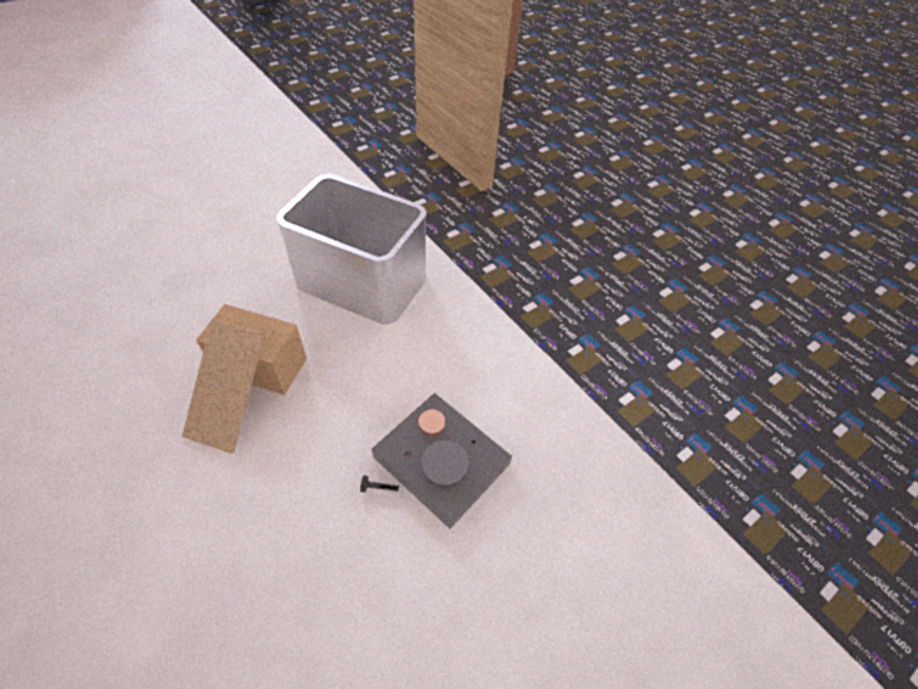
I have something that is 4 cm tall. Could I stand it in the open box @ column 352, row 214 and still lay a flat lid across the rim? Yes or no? Yes.
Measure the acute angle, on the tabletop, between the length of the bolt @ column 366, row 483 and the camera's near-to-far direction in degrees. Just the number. 86
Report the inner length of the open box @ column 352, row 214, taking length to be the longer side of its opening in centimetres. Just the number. 12
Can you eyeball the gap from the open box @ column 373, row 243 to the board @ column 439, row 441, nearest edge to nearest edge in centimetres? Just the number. 11
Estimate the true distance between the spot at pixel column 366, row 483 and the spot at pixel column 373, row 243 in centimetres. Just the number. 29
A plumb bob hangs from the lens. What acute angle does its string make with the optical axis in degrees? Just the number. 37
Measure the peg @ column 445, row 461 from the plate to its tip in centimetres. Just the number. 1
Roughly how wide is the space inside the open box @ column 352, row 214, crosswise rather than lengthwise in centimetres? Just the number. 8
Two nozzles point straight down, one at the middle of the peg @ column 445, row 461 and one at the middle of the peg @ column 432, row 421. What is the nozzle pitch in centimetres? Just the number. 4
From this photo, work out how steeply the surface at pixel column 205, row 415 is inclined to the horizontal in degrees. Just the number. 39
